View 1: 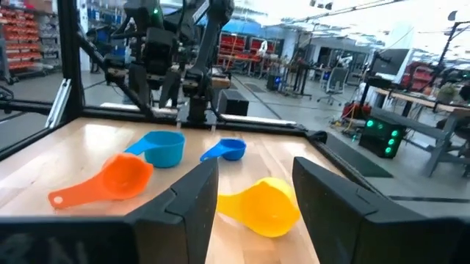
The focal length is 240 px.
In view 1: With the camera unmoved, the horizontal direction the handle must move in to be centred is right.
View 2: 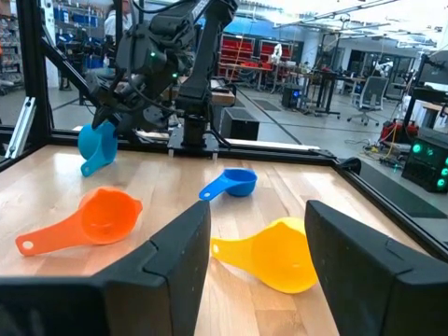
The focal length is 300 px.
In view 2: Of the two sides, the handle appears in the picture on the left.
